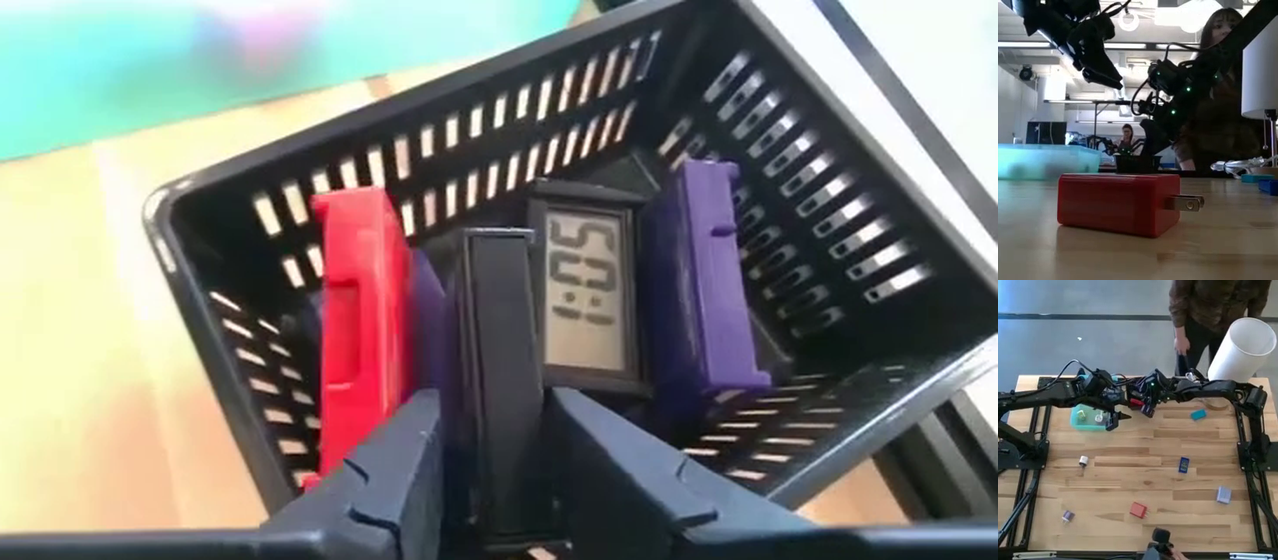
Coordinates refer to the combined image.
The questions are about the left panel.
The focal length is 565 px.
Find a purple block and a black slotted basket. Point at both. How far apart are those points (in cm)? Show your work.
Purple block: at (703, 276), depth: about 13.4 cm
Black slotted basket: at (233, 226), depth: about 12.4 cm
Offset across the image: about 10.9 cm
Depth offset = 13.4 - 12.4 = 1.0 cm
Total distance = sqrt(offset across the image^2 + depth offset^2) = sqrt(10.9^2 + 1.0^2) = 10.9 cm
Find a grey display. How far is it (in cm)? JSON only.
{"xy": [592, 298], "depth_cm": 15.3}
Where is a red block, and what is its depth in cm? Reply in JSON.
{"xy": [357, 331], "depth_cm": 10.2}
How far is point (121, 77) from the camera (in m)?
0.155
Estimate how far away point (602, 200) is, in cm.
16.1
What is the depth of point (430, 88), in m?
0.129
